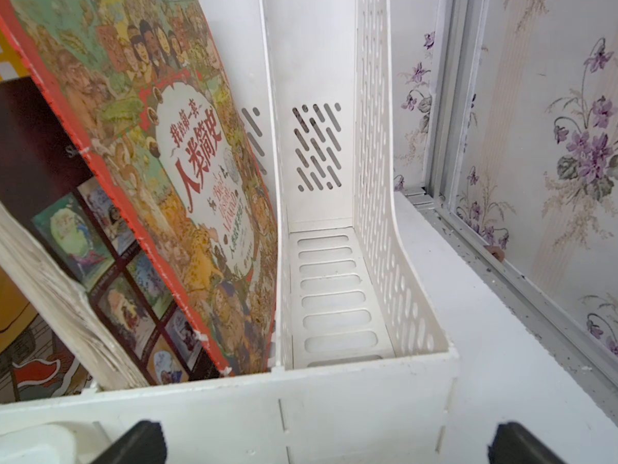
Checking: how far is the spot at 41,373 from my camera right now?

Estimated at 20.2 centimeters.

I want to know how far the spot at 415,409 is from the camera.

Around 16.6 centimeters.

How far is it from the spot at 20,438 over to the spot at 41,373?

Best guess: 7.3 centimeters.

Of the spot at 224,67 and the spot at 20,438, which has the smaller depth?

The spot at 20,438, by the look of it.

